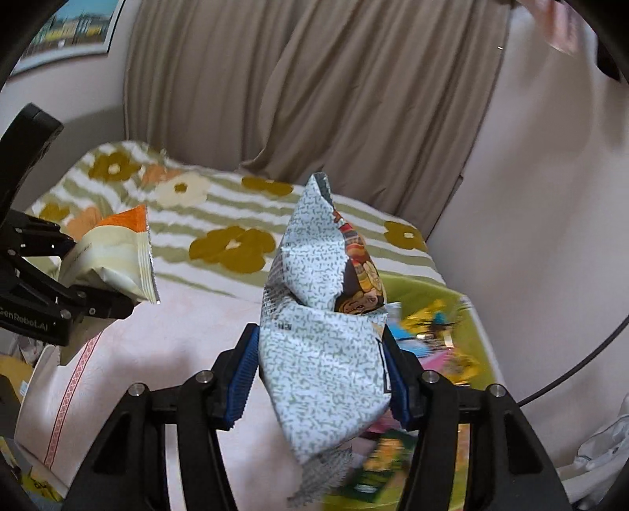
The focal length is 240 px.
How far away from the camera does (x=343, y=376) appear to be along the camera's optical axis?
0.09m

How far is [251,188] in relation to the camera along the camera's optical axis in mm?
1118

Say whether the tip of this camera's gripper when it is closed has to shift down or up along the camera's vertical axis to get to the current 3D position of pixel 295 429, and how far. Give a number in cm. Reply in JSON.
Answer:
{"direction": "down", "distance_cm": 2.0}

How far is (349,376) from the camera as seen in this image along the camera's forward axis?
8.5 cm

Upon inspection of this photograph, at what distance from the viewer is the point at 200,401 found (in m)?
0.06

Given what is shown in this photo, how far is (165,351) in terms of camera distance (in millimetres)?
285

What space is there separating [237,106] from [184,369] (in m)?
1.38

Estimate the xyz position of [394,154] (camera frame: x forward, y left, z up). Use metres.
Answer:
(1.249, -0.462, 0.669)

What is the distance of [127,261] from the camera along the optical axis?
0.11 metres

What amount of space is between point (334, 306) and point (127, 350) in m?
0.34

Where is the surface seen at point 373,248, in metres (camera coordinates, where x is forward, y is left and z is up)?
(0.990, -0.241, 0.086)

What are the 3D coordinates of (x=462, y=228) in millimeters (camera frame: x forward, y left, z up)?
(1101, -777, 211)

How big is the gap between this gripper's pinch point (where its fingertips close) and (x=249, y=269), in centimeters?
63.0

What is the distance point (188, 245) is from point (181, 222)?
151 mm

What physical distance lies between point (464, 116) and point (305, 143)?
94.0 cm

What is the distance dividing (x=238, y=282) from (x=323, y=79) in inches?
43.53

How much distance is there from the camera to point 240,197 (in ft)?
3.44

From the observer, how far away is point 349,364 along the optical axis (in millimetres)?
88

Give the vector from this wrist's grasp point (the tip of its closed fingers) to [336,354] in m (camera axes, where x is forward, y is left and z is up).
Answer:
(-0.038, -0.007, 0.003)

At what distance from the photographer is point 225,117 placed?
1151mm

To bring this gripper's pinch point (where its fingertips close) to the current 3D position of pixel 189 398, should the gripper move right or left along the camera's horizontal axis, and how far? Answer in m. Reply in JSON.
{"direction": "left", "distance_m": 0.041}

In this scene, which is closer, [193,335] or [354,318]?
[354,318]

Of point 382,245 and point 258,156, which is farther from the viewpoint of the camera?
point 258,156

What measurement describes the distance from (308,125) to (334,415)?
134.2cm

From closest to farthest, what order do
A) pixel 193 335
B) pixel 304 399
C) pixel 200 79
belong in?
pixel 304 399 < pixel 193 335 < pixel 200 79

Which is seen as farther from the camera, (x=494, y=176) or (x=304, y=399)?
(x=494, y=176)

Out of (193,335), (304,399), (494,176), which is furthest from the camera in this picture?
(494,176)
